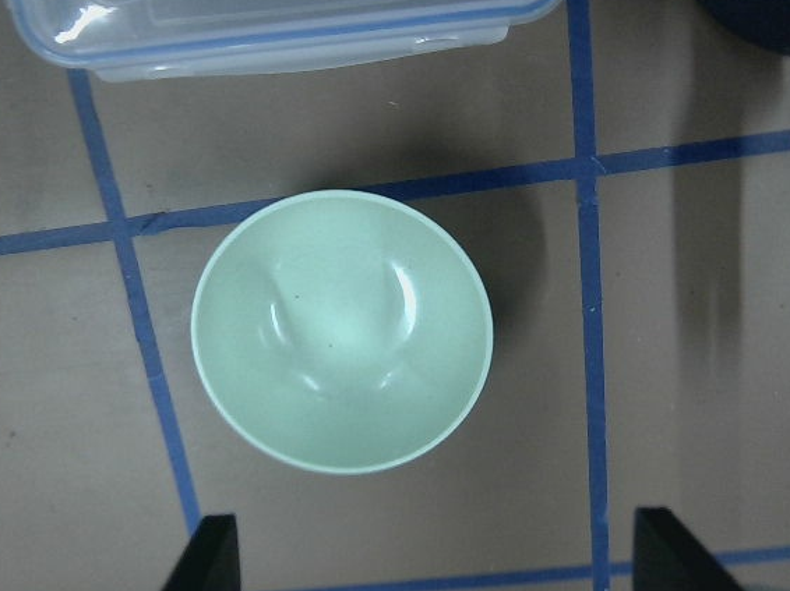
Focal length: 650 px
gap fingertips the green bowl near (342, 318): 7.4 in
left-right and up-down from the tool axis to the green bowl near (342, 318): left 1.3 in and up 0.9 in
